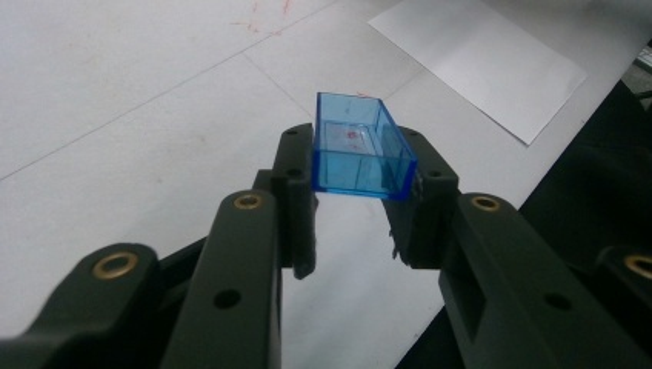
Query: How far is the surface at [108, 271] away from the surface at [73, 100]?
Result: 18.5 centimeters
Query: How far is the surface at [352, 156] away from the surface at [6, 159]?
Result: 19.4 centimeters
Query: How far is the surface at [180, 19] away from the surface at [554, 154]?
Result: 27.5 centimeters
